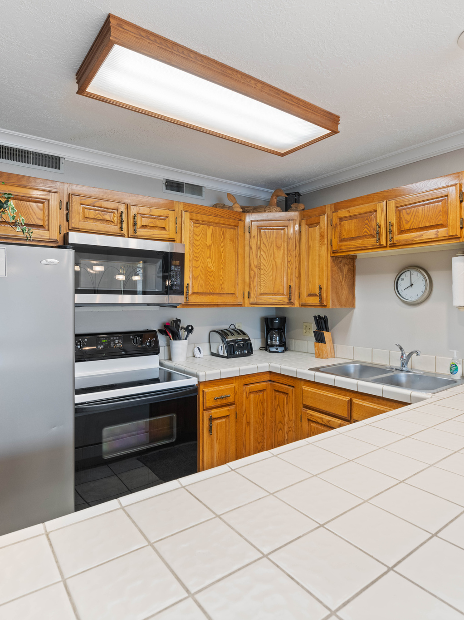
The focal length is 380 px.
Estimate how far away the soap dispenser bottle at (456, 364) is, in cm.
234.4
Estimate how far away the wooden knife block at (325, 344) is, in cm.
310.4
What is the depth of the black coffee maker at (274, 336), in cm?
344.1
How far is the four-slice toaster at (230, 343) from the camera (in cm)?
315.8
